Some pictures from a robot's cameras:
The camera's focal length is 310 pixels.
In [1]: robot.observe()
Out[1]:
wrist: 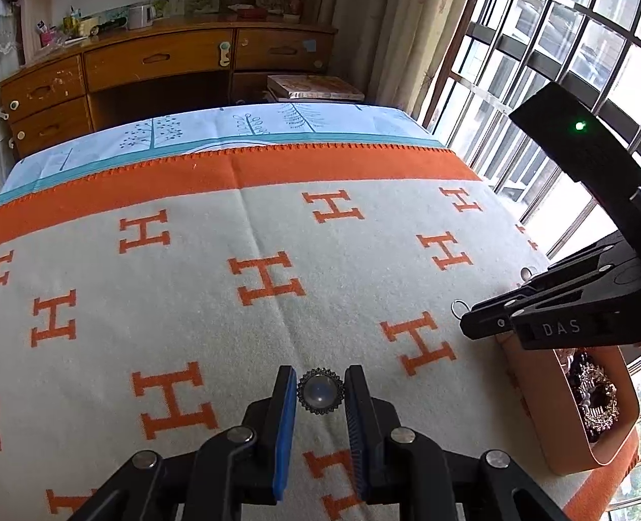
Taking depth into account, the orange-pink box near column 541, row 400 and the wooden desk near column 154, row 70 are 116.7 centimetres apart.
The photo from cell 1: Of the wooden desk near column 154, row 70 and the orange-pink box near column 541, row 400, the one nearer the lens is the orange-pink box.
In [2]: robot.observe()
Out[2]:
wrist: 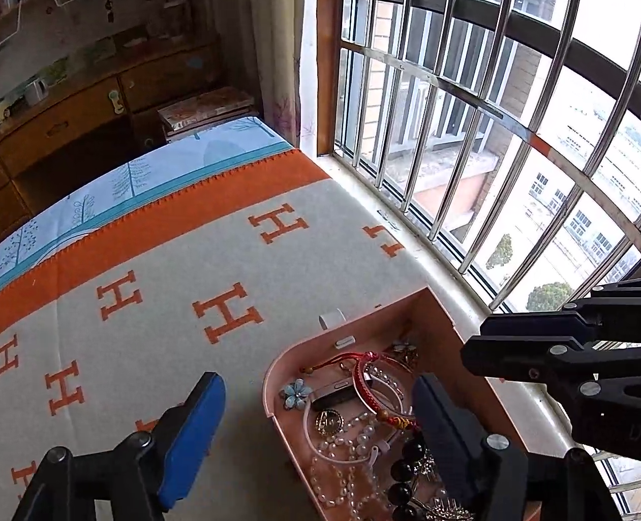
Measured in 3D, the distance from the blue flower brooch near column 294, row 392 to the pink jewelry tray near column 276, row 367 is 3.2 centimetres.
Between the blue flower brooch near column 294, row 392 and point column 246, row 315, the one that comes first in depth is the blue flower brooch near column 294, row 392.
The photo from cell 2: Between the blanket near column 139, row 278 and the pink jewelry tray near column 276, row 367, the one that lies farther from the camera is the blanket.
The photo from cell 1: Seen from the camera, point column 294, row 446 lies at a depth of 15.6 centimetres.
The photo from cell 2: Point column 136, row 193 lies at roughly 35.3 centimetres from the camera.
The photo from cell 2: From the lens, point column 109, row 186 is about 36.9 centimetres away.
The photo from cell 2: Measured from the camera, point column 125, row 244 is 29.4 centimetres away.
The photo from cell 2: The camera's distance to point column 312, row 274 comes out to 27.4 centimetres.
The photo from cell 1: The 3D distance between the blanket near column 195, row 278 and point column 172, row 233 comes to 5.4 centimetres.
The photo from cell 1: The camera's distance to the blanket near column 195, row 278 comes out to 21.7 centimetres.
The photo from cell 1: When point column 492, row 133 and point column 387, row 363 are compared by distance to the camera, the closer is point column 387, row 363.
